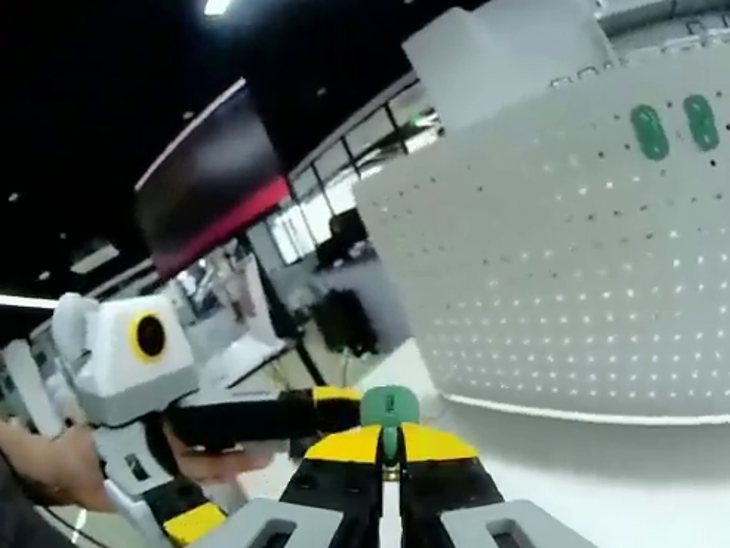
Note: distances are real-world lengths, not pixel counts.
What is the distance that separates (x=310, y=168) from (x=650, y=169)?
17.898ft

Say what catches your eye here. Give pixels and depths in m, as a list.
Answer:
- perforated panel (624, 268): 0.210 m
- green-headed hook (390, 406): 0.127 m

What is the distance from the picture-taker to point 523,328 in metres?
0.322

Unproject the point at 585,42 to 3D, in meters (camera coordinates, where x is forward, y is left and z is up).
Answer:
(1.460, -1.650, 1.832)

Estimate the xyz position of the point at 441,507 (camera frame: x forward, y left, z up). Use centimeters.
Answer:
(5.4, -1.6, -5.2)

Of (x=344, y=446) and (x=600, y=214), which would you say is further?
(x=600, y=214)

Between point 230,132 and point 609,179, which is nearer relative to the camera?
point 609,179

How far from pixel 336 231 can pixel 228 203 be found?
235.8 centimetres

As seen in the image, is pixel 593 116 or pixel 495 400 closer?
pixel 593 116

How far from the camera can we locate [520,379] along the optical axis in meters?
0.354

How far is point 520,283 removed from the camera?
0.303 m

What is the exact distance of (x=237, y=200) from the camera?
69.8cm

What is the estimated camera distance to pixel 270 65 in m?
2.315

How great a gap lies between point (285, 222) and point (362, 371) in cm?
362.0

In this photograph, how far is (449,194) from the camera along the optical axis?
32.3cm

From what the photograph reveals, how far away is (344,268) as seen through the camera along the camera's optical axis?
2.773m

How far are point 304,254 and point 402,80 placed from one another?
318.4 centimetres

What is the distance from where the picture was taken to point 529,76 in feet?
6.331
